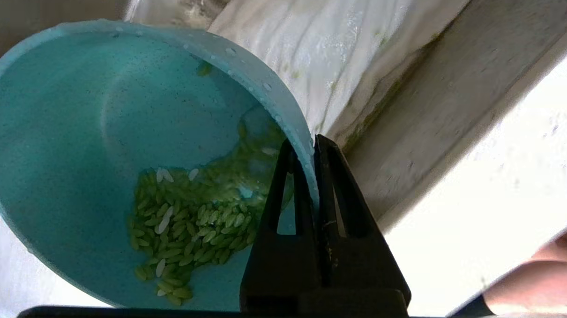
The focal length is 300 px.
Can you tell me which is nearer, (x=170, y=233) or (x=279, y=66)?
(x=170, y=233)

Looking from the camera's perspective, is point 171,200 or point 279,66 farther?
point 279,66

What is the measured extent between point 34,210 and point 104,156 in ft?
0.14

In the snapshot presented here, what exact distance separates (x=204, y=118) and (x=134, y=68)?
0.135 ft

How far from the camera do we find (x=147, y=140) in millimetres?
173

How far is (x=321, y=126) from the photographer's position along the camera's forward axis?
0.43 meters

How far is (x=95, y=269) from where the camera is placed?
15.4 centimetres

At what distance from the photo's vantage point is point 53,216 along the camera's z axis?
0.15 meters

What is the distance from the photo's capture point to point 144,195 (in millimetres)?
178

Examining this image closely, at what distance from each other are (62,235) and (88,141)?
0.05m

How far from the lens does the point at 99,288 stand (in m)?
0.15

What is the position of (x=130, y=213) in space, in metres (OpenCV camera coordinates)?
(-0.090, 0.032, 0.176)

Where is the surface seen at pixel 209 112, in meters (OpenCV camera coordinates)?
(-0.040, -0.025, 0.161)

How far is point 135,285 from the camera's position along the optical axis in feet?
0.51

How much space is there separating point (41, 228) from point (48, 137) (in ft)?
0.14

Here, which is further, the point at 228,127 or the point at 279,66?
the point at 279,66

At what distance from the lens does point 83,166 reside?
0.16 m
